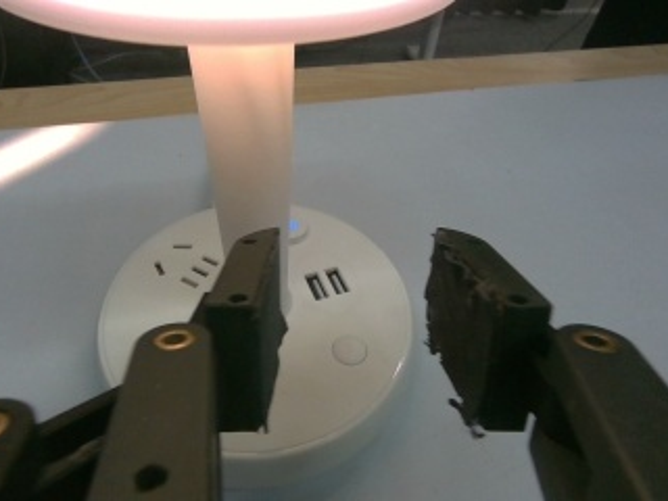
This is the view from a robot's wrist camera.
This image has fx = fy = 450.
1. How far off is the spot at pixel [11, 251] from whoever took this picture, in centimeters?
21.5 centimeters
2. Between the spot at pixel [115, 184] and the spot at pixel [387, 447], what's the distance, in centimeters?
20.2 centimeters
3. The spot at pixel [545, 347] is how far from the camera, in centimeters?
7.4 centimeters
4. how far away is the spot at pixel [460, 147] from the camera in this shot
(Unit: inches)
12.2 inches
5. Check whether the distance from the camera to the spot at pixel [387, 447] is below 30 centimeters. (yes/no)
Yes
